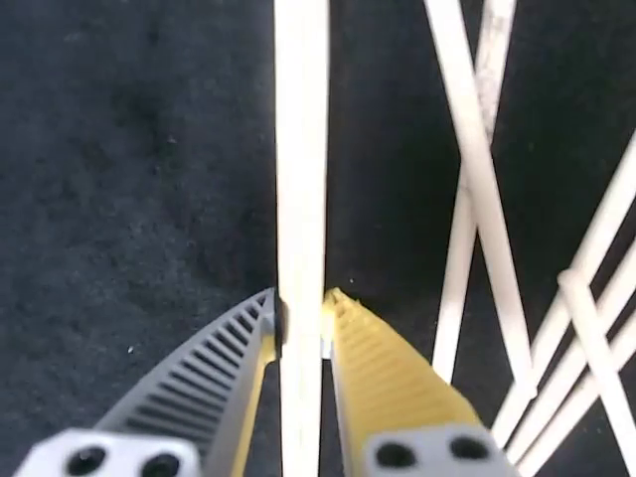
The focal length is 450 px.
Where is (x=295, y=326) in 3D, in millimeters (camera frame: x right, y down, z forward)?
(-3, 27, 129)

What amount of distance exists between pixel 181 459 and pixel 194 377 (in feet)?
0.07

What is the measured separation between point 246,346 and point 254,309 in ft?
0.05

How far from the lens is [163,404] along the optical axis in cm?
8.7

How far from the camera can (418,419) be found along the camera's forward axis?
0.09 m

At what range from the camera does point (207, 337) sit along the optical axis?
105 mm

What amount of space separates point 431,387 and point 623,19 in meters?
0.09

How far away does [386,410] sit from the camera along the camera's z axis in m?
0.09

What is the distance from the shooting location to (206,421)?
8.4 cm

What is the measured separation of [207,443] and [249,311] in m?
0.04

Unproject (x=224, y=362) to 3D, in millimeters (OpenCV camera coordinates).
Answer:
(-18, 28, 99)

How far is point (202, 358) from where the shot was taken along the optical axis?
10.0cm

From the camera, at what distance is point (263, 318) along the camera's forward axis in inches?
4.55

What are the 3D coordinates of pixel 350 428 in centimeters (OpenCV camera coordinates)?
(0.8, 3.7, 8.5)

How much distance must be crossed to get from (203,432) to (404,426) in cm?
3.7

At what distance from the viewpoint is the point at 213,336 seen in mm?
106

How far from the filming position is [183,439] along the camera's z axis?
0.08 meters

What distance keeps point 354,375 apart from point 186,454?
3.9 cm
